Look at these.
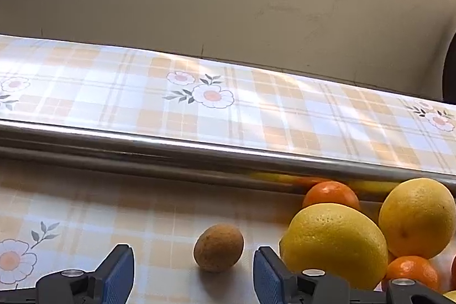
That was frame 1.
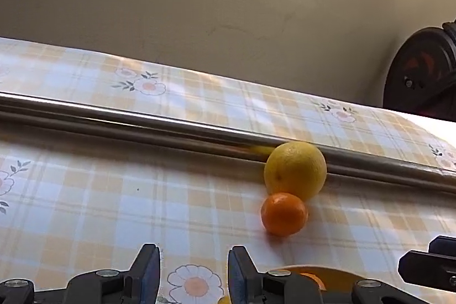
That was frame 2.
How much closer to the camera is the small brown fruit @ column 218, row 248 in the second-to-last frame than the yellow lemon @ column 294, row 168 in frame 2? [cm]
12.2 cm.
